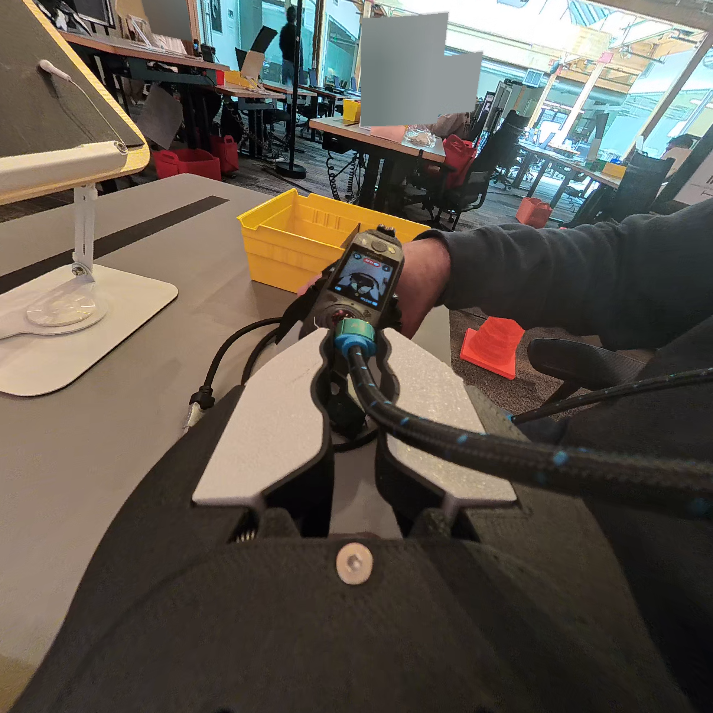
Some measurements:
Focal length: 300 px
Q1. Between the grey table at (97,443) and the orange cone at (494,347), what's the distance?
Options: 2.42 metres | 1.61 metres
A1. 1.61 metres

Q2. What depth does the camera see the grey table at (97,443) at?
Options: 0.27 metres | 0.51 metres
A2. 0.27 metres

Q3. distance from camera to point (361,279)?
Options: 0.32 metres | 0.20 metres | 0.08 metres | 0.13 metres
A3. 0.20 metres

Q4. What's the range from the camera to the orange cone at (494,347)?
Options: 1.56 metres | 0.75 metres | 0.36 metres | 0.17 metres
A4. 1.56 metres

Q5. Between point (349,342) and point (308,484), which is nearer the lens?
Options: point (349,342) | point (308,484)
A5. point (308,484)

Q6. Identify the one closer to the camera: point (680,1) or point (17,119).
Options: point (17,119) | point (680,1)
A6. point (17,119)

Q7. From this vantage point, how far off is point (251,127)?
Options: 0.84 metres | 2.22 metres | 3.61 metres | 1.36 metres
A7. 3.61 metres

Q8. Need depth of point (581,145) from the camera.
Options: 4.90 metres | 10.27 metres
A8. 4.90 metres

